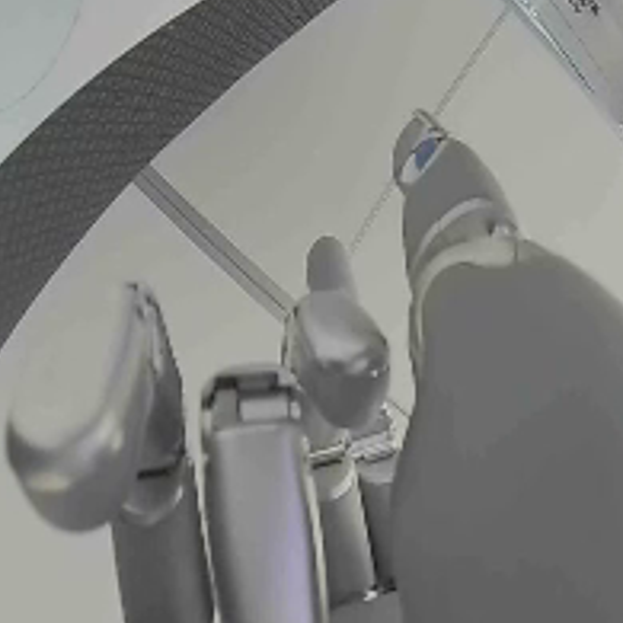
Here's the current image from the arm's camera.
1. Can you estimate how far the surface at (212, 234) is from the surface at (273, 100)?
31.5 cm.
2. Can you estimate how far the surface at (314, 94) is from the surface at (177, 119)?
76.0 cm.
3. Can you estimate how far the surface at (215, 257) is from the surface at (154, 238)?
13.8 cm.
